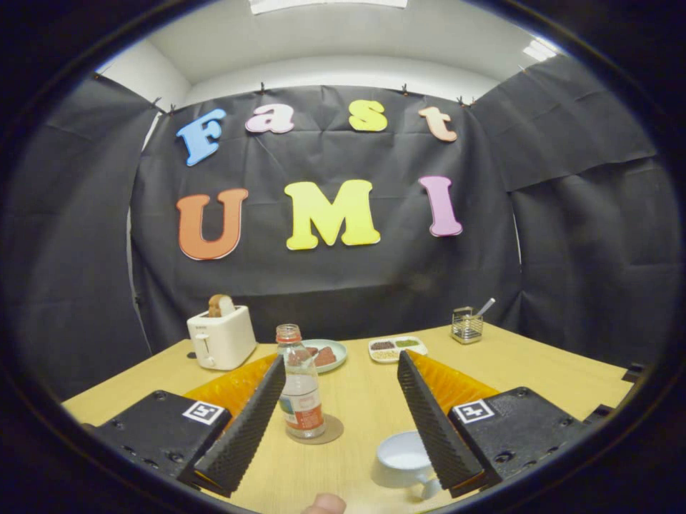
The picture puts the bottle near (300, 385) at a depth of 9.4 inches.
The coaster near (330, 432) appears at a camera distance of 10.1 inches.
From the lens, the toaster near (221, 338) is about 18.5 inches away.
